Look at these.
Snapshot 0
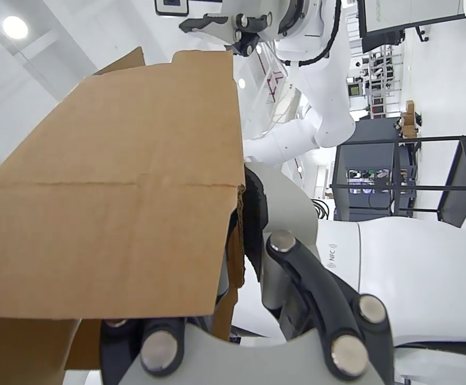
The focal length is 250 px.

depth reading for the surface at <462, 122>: 2.28 m.
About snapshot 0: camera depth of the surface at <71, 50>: 3.98 m.
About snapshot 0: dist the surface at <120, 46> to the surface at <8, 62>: 1.58 m.
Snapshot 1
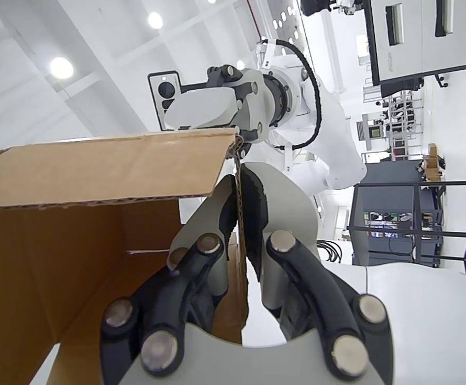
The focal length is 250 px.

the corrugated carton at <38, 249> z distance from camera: 0.16 m.
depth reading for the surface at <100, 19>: 4.10 m.
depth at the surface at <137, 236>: 0.25 m.
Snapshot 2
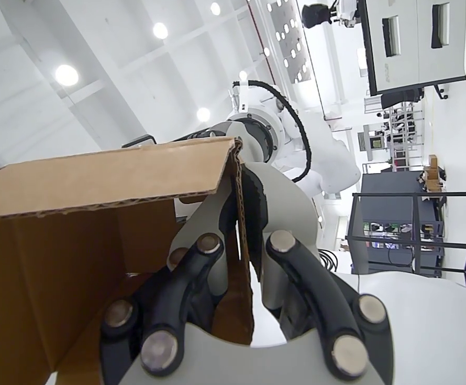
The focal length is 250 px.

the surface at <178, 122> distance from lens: 5.17 m.
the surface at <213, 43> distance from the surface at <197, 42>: 0.39 m.
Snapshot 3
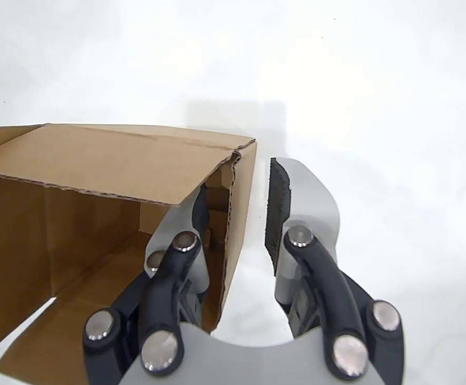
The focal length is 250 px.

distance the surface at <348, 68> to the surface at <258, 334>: 0.21 m.
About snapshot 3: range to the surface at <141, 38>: 0.17 m.
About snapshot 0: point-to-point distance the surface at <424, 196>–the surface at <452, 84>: 2.10 m.
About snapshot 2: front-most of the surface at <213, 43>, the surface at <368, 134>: The surface at <213, 43>.
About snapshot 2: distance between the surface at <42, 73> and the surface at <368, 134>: 7.15 m.
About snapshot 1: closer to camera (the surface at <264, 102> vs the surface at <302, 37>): The surface at <264, 102>.
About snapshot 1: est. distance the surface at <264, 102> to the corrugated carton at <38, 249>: 0.21 m.
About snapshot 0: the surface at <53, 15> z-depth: 3.71 m.
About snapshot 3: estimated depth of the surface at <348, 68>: 0.15 m.
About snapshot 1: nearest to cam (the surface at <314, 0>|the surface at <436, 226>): The surface at <314, 0>.
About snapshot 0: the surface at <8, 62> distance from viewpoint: 3.47 m.
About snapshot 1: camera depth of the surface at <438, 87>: 4.13 m.
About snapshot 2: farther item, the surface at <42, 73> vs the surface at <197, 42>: The surface at <197, 42>.
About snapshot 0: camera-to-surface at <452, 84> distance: 2.52 m.
